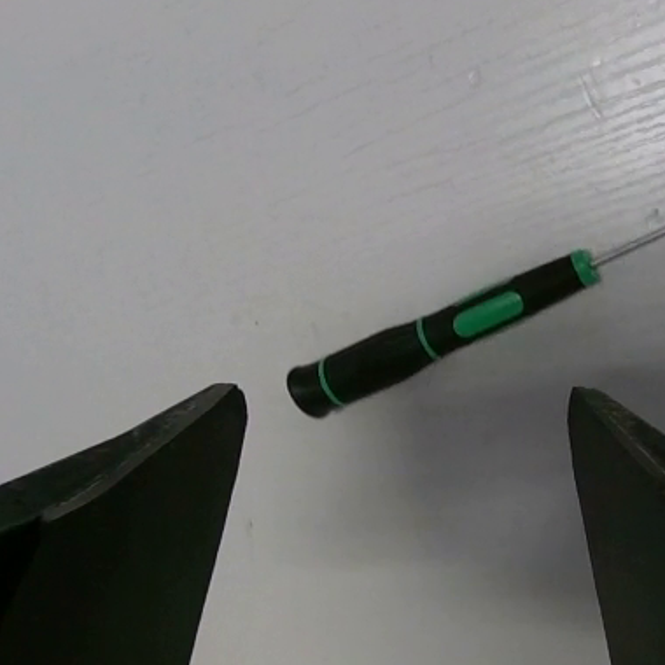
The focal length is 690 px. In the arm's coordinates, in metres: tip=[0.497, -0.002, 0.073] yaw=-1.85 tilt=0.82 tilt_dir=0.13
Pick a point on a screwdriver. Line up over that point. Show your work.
Screwdriver: at (384, 359)
Where the gripper would land: (486, 357)
Error right in the picture: about -0.027 m
Error up in the picture: about 0.000 m
Picture right, in the arm's axes = (cos(yaw), sin(yaw)) = (cos(-1.85), sin(-1.85)) = (-0.276, -0.961)
Picture up, in the arm's axes = (-sin(yaw), cos(yaw)) = (0.961, -0.276)
Move = error right * picture right + error up * picture up = -0.027 * (-0.276, -0.961) + 0.000 * (0.961, -0.276) = (0.007, 0.026) m
Target = tip + move = (0.497, -0.002) + (0.007, 0.026) = (0.504, 0.024) m
Distance to move = sqrt(0.007^2 + 0.026^2) = 0.027 m
Already lined up (within 0.02 m)? 0.027 >= 0.02, so no
